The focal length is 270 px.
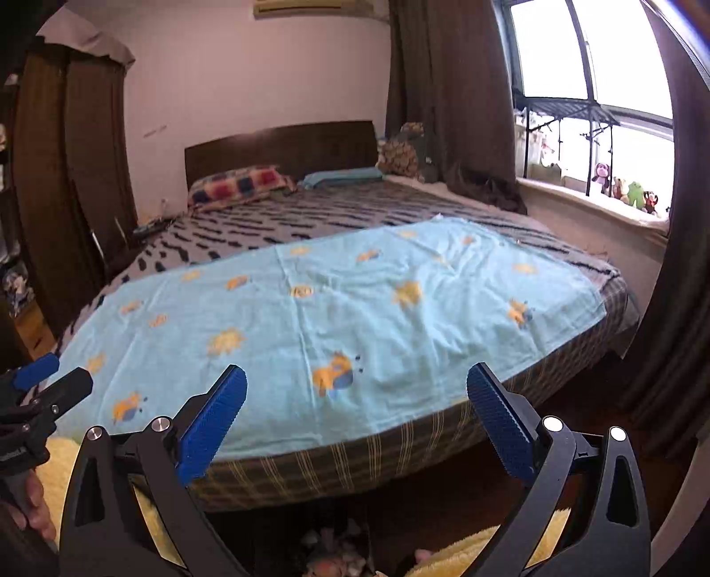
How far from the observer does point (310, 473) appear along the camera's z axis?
264 millimetres

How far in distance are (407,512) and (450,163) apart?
1.58m

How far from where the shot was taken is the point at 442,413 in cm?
28.5

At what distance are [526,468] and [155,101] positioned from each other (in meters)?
2.54

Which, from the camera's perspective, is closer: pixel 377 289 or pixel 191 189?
pixel 377 289

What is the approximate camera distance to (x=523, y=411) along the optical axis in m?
0.07

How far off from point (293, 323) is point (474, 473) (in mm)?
631

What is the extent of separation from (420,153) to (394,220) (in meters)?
1.07

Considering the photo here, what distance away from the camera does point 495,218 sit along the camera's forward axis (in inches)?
34.51

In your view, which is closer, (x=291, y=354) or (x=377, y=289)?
(x=291, y=354)

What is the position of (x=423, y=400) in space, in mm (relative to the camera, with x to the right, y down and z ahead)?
(79, 122, 285)

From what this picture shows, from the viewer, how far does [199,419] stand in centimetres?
7.1

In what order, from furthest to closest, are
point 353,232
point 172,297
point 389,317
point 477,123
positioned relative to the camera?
point 477,123, point 353,232, point 172,297, point 389,317

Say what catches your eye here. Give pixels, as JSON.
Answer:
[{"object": "dark wardrobe", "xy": [58, 177]}, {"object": "fluffy yellow rug", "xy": [470, 554]}]

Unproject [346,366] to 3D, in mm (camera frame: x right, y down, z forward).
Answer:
(-9, 85, 306)

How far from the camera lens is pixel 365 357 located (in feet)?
1.03

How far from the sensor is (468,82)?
3.308 ft

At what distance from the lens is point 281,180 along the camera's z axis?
1532mm
